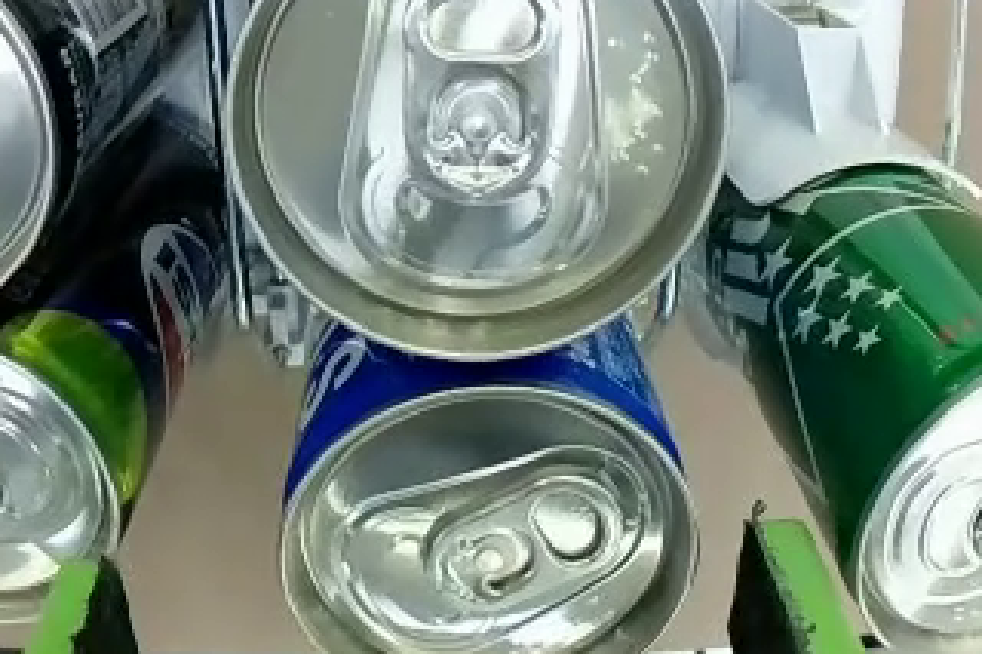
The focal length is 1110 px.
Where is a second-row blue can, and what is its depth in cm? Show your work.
Position in the image: (489, 535)
Edges: (286, 520), (691, 515)
Size in pixels = sqrt((691 - 286)^2 + (520 - 515)^2) = 405 px
Physical size: about 4.9 cm
Depth = focal length * physical size / size in pixels = 1110 * 4.9 / 405 = 13.4 cm
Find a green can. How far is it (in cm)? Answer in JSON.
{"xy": [974, 437], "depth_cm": 12.2}
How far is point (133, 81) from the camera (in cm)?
16.8
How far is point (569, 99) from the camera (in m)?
0.108
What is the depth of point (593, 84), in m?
0.108
